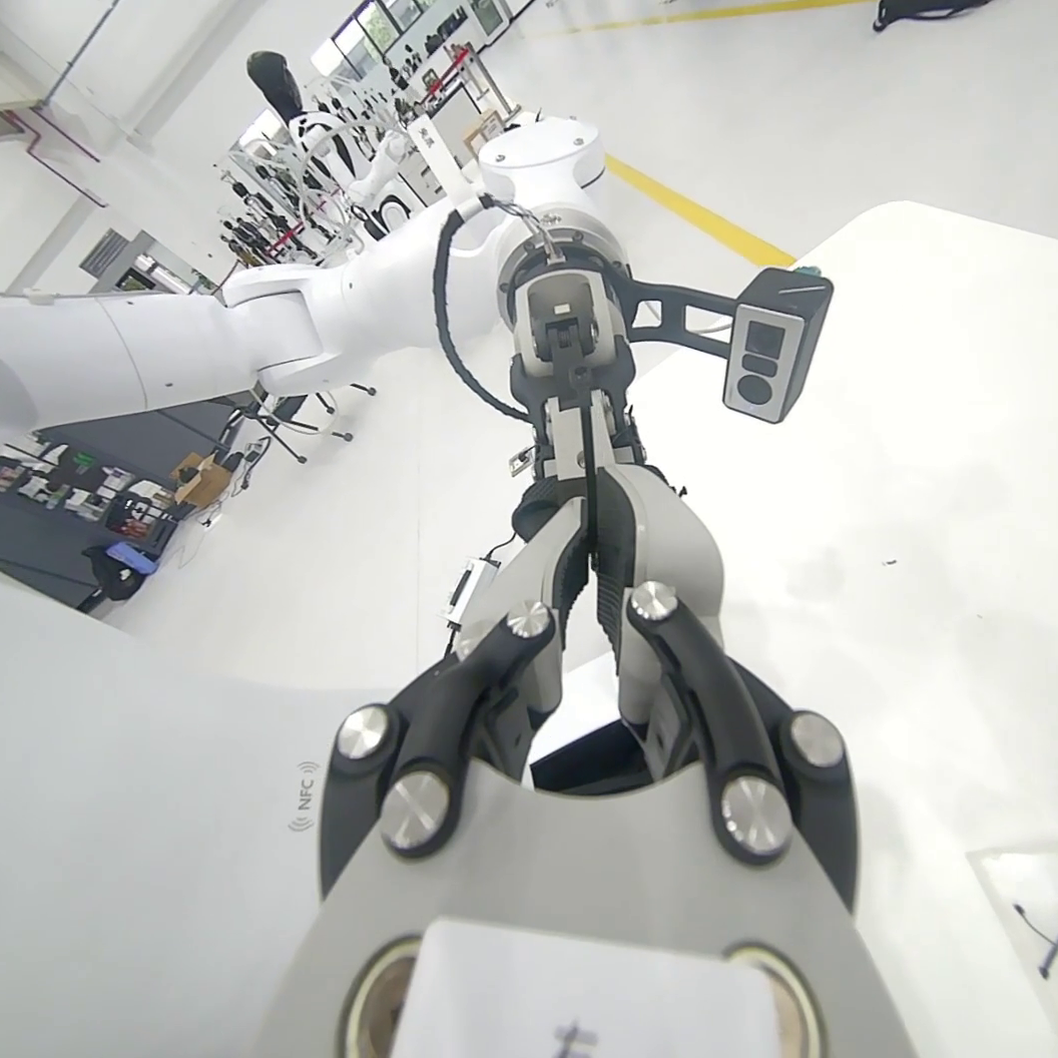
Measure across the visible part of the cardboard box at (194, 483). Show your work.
Actual size ≈ 45.8 cm
Opposite edges: (177, 501), (216, 462)
Size in pixels = √((216 - 177)² + (501 - 462)²) = 55 px
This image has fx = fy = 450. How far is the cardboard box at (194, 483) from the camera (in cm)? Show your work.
Depth = focal length × actual size / size in pixels = 450 × 45.8 / 55 = 374.7 cm
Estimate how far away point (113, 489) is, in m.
3.81
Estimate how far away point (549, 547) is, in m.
0.11
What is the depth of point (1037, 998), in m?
0.27
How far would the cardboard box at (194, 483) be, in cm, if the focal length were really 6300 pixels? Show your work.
Depth = focal length × actual size / size in pixels = 6300 × 45.8 / 55 = 5246.2 cm
